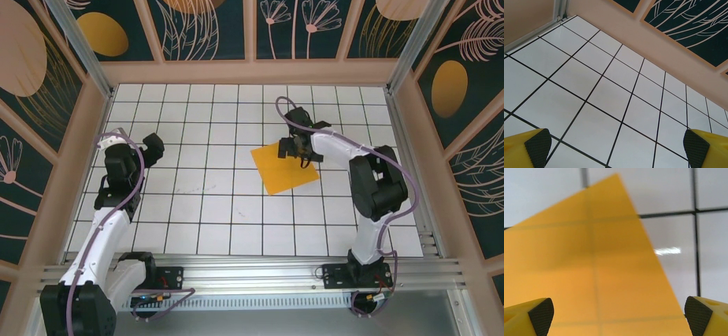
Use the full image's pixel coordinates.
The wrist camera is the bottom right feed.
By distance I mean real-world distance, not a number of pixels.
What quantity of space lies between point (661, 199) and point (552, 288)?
0.446 feet

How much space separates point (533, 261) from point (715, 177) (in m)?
0.189

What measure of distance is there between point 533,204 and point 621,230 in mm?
87

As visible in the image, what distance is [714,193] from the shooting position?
0.413ft

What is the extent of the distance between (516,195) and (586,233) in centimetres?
7.6

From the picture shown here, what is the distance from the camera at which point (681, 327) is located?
0.450 ft

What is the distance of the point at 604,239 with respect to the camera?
5.19 inches

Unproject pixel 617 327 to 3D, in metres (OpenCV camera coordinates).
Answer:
(0.001, 0.075, 0.139)

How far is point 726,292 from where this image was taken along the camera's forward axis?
13.3cm

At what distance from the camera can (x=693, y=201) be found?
127 millimetres

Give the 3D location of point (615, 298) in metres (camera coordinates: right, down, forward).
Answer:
(0.000, 0.045, 0.137)

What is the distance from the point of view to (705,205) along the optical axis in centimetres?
12.7

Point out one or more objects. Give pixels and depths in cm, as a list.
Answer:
- sheet (592,272): 13.5 cm

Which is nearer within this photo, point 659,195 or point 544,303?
point 544,303

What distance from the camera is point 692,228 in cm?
12.9

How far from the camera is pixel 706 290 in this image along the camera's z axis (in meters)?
0.133
